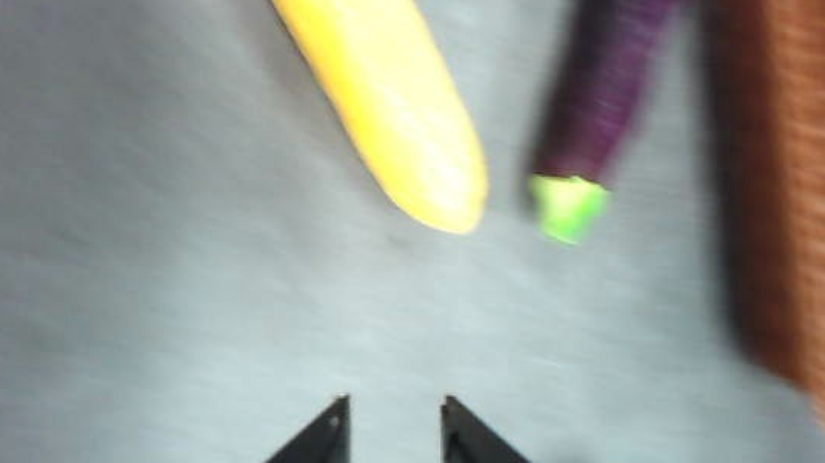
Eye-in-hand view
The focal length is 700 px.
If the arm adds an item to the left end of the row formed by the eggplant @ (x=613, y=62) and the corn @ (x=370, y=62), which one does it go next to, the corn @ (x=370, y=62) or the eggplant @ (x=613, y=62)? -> the corn
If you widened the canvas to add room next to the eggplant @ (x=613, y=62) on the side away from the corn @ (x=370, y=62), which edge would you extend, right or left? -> right
